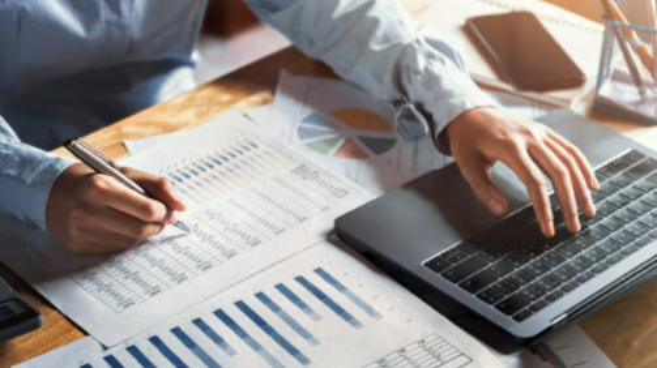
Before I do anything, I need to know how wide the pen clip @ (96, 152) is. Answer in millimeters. 4 mm.
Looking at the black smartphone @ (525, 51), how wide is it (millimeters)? 65 mm.
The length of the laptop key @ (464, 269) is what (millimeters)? 33 mm.
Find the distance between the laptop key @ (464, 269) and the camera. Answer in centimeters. 97.0 cm.
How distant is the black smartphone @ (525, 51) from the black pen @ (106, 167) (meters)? 0.472 m.
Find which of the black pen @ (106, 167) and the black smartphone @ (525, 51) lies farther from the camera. The black smartphone.
